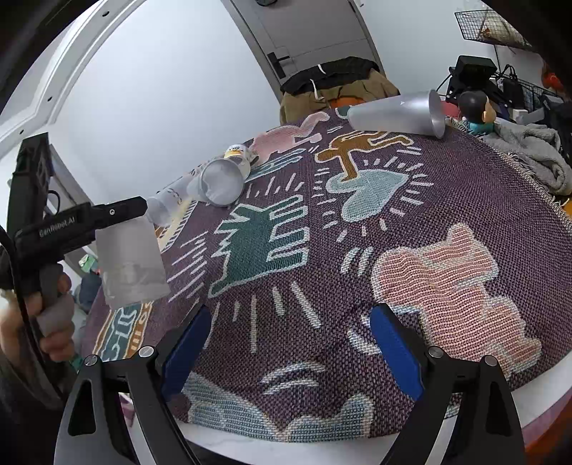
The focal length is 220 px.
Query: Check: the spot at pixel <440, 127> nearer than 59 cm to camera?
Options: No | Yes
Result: Yes
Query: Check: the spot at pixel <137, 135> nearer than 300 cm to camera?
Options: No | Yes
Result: Yes
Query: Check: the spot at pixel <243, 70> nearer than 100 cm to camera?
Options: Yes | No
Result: No
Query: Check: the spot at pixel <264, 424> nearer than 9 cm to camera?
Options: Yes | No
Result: No
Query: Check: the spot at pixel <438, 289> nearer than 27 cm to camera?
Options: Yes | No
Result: Yes
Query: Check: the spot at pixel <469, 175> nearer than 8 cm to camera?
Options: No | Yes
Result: No
